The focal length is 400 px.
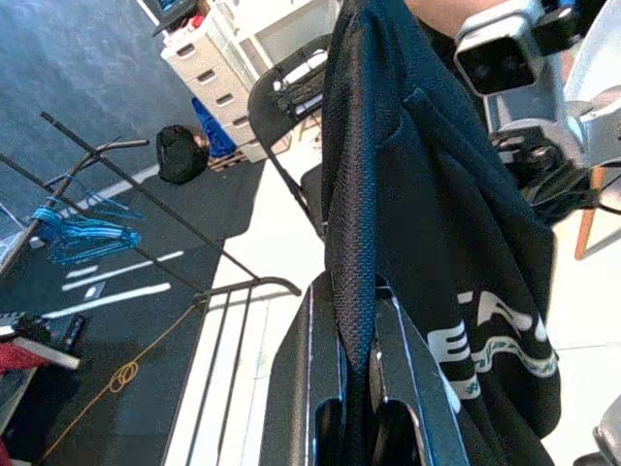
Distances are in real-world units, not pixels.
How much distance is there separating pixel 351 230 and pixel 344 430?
0.037m

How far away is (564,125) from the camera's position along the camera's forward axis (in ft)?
0.885

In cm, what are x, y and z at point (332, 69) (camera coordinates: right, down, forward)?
(0.6, -4.8, 11.6)

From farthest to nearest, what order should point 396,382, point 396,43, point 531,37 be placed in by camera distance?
point 531,37 > point 396,43 > point 396,382

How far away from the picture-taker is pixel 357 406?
70 mm

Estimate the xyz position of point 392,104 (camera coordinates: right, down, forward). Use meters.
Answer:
(0.024, -0.039, 0.120)

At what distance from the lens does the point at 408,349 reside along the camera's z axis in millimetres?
71

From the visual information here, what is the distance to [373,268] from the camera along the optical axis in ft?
0.261

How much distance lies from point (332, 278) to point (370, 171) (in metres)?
0.025

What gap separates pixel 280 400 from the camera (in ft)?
0.214

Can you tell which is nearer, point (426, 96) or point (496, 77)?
point (426, 96)

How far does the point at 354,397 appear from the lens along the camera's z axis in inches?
2.77

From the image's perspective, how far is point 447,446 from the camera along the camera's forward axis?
59 millimetres

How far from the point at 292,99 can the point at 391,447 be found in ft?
3.595

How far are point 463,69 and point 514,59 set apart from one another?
0.032 metres

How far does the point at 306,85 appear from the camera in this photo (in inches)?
41.85

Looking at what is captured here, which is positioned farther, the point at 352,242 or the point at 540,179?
the point at 540,179

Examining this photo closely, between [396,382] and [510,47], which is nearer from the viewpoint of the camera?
[396,382]

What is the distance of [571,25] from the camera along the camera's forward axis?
0.223m

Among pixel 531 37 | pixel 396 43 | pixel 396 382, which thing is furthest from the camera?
pixel 531 37

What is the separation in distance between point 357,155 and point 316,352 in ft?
0.142

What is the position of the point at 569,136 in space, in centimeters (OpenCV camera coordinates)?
(17.9, -6.7, 27.2)
